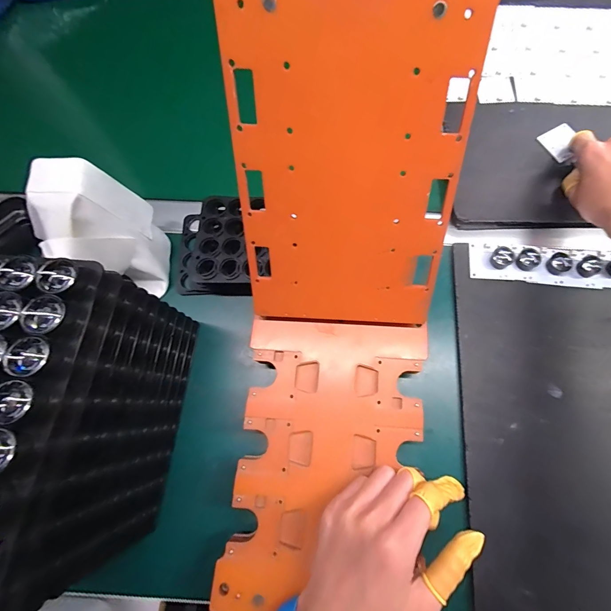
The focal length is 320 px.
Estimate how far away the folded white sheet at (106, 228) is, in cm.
31.5
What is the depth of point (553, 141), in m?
0.404
